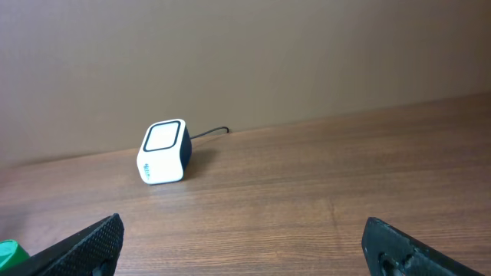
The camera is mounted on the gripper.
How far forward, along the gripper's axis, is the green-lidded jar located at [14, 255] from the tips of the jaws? 119mm
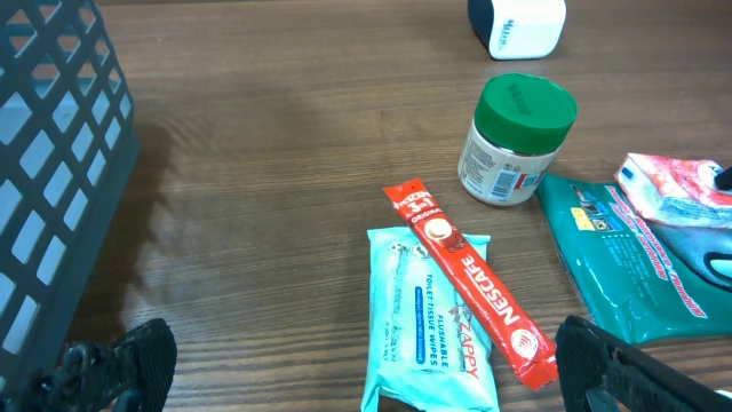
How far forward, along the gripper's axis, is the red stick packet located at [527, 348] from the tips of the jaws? 74mm
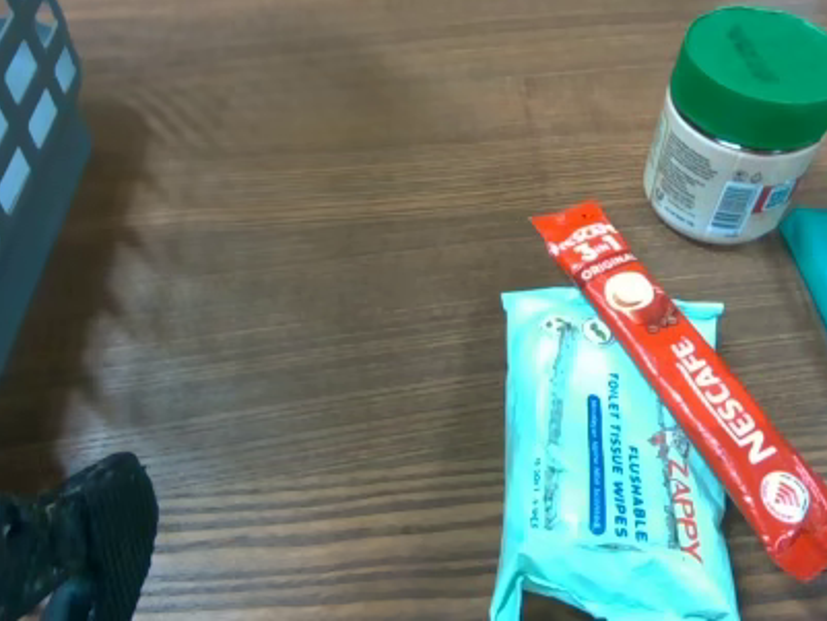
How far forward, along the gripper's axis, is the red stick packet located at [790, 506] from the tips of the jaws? 74mm
